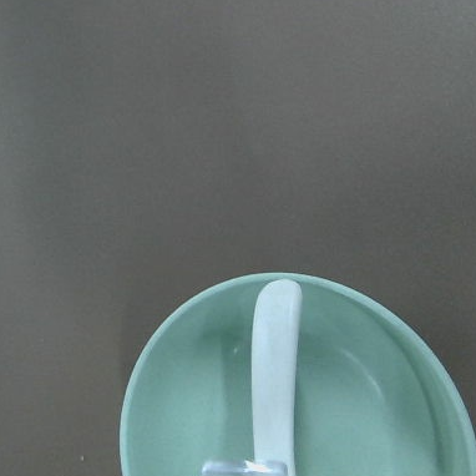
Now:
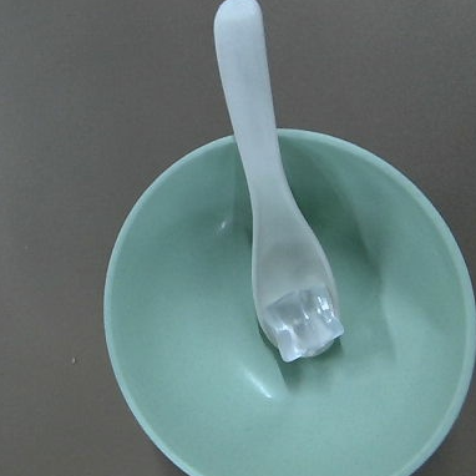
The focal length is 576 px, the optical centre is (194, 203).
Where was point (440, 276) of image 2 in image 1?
[447, 424]
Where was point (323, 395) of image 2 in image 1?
out of view
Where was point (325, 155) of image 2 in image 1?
[342, 299]
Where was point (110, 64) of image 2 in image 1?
[135, 169]
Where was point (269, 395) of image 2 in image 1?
out of view
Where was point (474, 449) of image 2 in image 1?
out of view
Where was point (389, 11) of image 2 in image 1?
[404, 149]
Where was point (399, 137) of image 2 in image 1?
[410, 270]
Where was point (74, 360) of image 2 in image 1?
[83, 456]
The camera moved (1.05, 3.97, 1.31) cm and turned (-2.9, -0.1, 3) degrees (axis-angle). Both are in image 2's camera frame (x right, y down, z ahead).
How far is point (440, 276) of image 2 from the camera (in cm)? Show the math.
Same point in image 1: (447, 424)
Lens distortion: small
Without the rotation = (447, 424) rotated by (2.9, 0.1, -3) degrees = (454, 378)
Shift in y = 378 − 276 = 102 px
Pixels from centre = 378 − 203 = 175 px
Depth = (focal length × move down − pixels from centre × move ahead) / shift = (576 × 3.97 − 175 × 1.31) / 102 = (2286.72 − 229.25) / 102 = 2057.47 / 102 = 20.2 cm
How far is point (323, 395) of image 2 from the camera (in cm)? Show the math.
Same point in image 1: out of view, so can't triangulate
Depth by eye ≈ 24.4 cm
